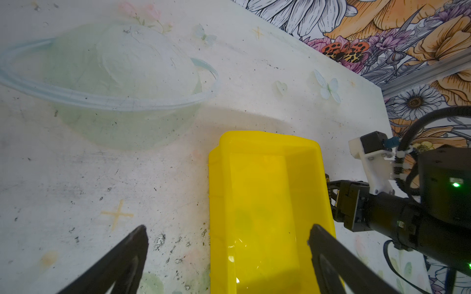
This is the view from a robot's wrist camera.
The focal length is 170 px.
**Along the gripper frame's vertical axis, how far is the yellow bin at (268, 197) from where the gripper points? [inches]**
down by 4.9 in

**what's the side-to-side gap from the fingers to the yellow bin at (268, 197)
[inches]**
right by 2.8 in

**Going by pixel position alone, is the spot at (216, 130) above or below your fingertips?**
above

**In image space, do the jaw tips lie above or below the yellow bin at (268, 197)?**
below

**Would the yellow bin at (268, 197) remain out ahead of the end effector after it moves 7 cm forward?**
yes

